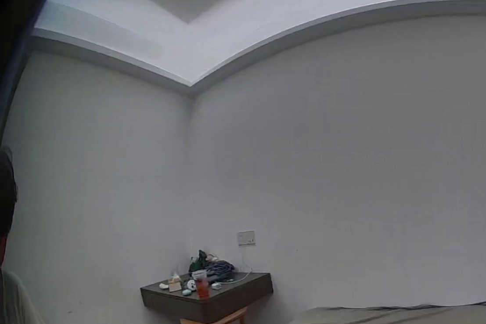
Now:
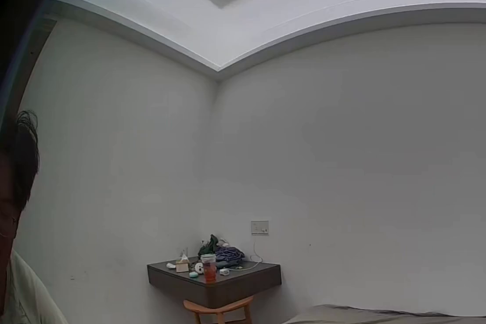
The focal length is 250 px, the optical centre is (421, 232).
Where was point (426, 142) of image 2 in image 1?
[402, 139]
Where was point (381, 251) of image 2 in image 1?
[368, 250]
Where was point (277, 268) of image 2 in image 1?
[267, 276]
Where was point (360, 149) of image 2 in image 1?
[337, 151]
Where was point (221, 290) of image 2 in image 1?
[215, 304]
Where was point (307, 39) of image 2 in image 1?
[276, 46]
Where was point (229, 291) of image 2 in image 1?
[223, 304]
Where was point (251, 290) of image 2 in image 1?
[244, 301]
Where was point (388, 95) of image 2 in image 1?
[361, 95]
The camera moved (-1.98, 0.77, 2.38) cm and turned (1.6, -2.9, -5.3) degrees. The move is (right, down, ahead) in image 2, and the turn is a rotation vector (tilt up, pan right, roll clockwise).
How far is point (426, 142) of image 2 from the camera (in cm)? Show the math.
In image 1: (402, 139)
Lens distortion: too large to triangulate
Depth by eye ≈ 134.5 cm
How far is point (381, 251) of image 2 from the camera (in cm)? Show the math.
In image 1: (368, 250)
Lens distortion: small
Corrected for the turn = (368, 250) rotated by (-1.6, 2.9, 5.3) degrees = (379, 252)
Shift in x = 379 - 381 = -2 px, too small to triangulate
Depth by eye ≈ 141.2 cm
